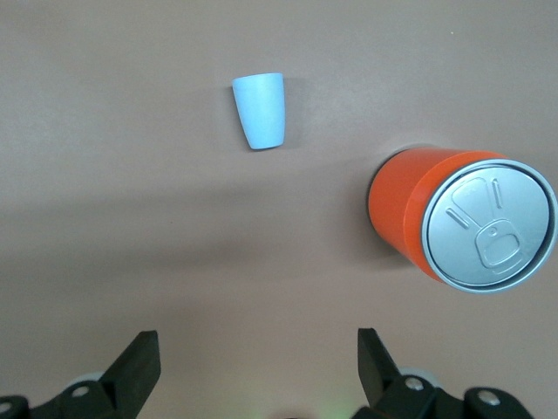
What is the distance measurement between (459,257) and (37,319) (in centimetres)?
72.8

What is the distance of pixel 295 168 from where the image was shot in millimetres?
579

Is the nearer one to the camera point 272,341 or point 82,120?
point 82,120

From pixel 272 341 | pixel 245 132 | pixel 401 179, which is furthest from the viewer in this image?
pixel 272 341

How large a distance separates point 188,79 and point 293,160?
215mm

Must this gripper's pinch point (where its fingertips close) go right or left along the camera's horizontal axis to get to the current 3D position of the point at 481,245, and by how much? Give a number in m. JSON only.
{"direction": "right", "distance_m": 0.251}

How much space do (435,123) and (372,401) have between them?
0.57 meters

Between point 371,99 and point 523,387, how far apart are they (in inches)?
25.40

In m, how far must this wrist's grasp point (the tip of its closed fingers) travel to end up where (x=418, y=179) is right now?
0.34

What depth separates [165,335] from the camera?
64.1 cm

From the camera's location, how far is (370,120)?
0.56m

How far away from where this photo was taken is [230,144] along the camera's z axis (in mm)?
569

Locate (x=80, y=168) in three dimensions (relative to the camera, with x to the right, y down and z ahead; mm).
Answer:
(-343, -73, 573)

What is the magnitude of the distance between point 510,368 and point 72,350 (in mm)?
860

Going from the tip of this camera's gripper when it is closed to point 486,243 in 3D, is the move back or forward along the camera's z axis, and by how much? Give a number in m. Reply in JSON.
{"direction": "forward", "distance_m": 0.237}

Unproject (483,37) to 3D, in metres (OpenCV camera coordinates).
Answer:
(0.326, -0.280, 0.538)

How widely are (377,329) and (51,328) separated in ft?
2.03

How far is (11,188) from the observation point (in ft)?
1.90

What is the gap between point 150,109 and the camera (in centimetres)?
55.5

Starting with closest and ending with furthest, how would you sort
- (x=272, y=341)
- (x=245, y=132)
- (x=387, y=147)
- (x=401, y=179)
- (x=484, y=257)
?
(x=484, y=257) → (x=401, y=179) → (x=245, y=132) → (x=387, y=147) → (x=272, y=341)

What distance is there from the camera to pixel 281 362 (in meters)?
0.66

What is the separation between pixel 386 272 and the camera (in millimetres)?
621

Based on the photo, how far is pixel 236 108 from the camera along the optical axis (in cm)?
55.7

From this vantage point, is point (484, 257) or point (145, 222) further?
point (145, 222)

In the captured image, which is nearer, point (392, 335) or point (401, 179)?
point (401, 179)

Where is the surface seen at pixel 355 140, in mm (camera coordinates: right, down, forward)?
(125, -119, 570)

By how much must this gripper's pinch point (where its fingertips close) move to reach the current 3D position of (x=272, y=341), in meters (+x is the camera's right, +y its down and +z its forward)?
(-0.006, 0.191, 0.483)
